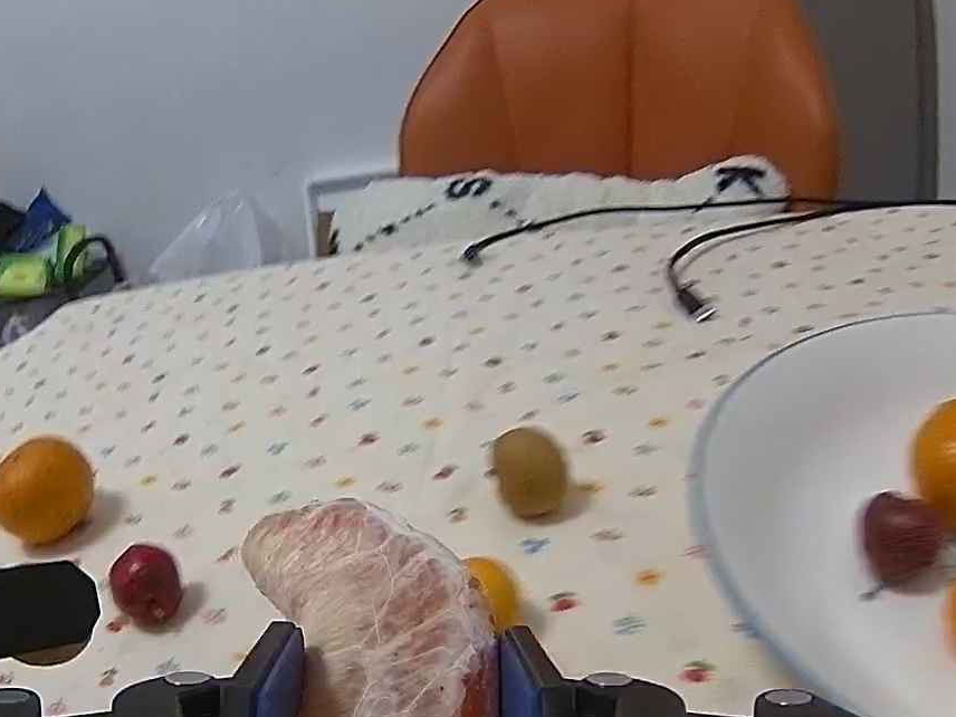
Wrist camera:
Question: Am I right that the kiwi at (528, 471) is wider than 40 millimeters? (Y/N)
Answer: N

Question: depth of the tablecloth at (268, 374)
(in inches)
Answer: About 16 inches from the camera.

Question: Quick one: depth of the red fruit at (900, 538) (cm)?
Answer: I'd say 19 centimeters.

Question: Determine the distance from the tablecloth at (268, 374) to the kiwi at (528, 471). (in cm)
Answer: 18 centimeters

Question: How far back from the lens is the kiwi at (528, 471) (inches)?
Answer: I'd estimate 10 inches.

